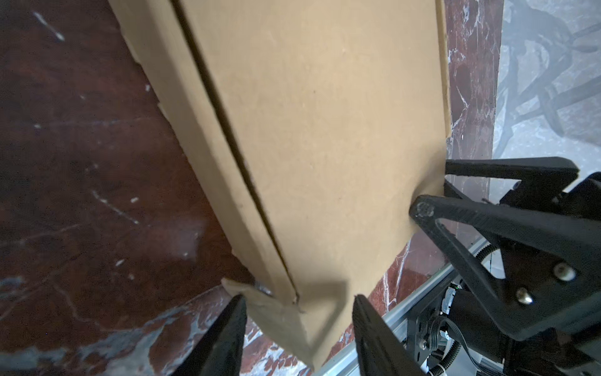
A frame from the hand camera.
Would the cardboard located at [301, 91] remain out ahead of the end effector after it moves 3 cm forward? (yes/no)
No.
Gripper pointing at the cardboard located at [301, 91] with under 5 cm of offset from its axis? (yes/no)
No.
